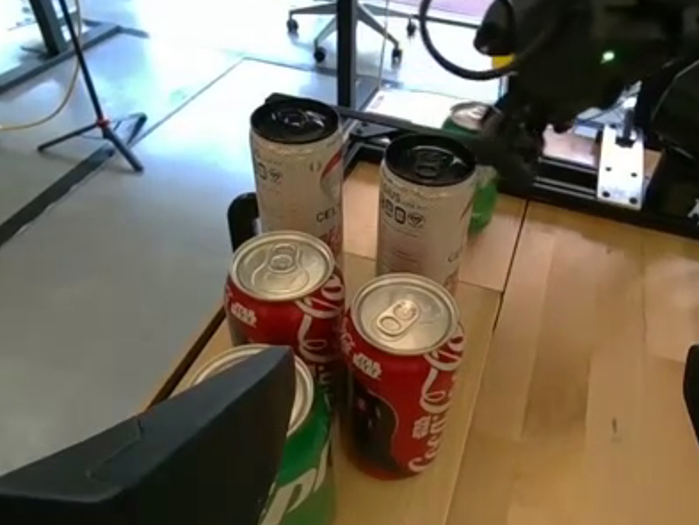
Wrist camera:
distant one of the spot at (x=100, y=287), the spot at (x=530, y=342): The spot at (x=100, y=287).
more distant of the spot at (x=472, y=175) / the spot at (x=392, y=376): The spot at (x=472, y=175).
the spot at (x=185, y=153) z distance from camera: 2293 mm.
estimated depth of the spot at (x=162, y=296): 1719 mm.
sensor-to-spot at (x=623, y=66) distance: 345 mm.
